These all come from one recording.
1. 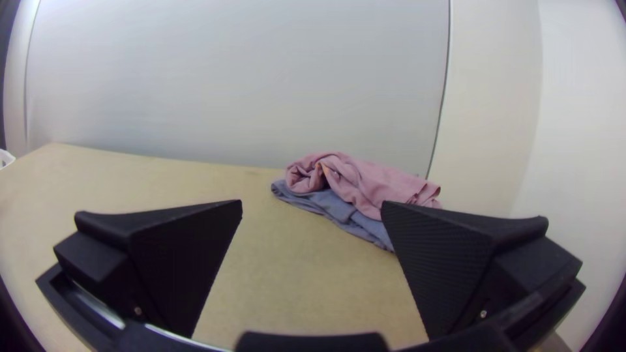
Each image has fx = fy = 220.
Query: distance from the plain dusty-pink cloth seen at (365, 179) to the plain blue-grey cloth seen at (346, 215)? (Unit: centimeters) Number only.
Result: 6.4
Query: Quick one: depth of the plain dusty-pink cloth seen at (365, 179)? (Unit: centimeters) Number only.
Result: 32.6
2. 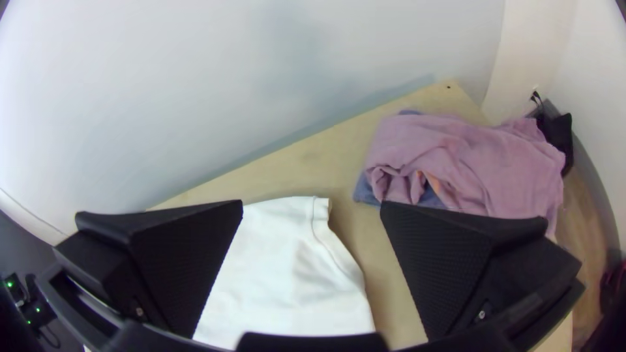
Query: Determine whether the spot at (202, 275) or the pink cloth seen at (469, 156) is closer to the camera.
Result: spot at (202, 275)
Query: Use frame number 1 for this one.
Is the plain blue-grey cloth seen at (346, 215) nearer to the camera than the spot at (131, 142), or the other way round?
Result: plain blue-grey cloth seen at (346, 215)
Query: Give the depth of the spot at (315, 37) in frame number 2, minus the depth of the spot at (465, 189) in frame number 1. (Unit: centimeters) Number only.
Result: -28.9
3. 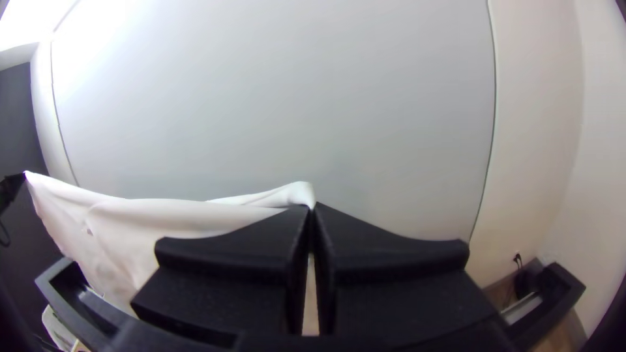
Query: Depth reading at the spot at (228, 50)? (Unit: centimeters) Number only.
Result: 19.1
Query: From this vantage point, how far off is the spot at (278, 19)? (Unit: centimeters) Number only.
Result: 18.5
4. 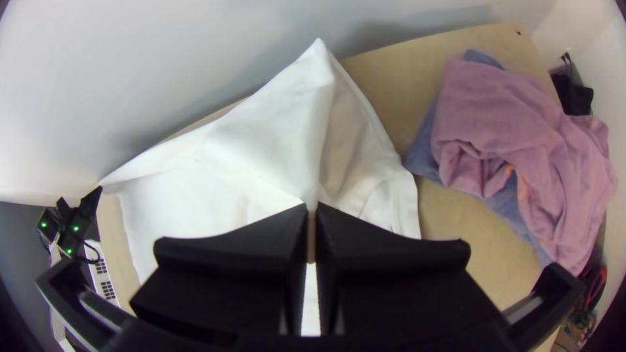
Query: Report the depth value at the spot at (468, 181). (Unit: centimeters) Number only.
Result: 16.3
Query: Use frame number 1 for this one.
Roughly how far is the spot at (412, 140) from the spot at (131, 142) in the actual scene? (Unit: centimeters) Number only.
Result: 89.7
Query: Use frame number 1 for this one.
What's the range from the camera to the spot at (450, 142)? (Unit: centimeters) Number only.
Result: 69.1
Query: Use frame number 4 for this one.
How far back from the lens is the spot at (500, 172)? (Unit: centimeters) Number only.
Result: 13.0
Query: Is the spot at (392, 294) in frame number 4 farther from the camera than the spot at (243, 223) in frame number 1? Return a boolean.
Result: False
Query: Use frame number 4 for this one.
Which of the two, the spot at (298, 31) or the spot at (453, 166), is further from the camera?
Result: spot at (298, 31)
